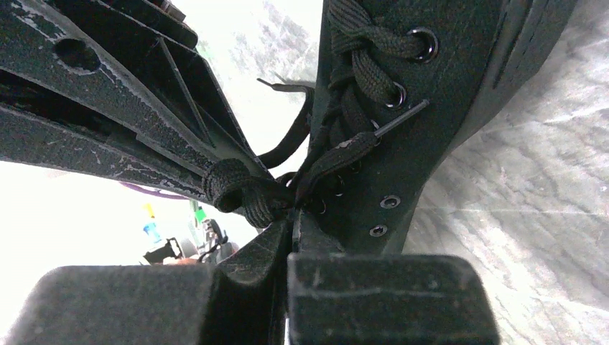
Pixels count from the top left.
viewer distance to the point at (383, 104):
99 mm
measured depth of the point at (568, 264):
116 mm
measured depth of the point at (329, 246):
91 mm
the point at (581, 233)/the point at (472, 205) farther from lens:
The point at (472, 205)
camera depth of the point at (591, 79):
92 mm
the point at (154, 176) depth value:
100 mm
